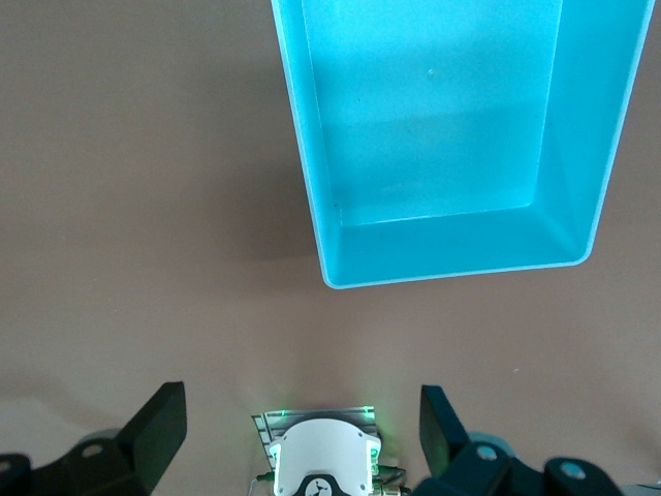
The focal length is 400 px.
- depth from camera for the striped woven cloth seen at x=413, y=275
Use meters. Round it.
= can't see any striped woven cloth
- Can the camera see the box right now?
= yes
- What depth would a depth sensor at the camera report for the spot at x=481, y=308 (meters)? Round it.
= 0.52
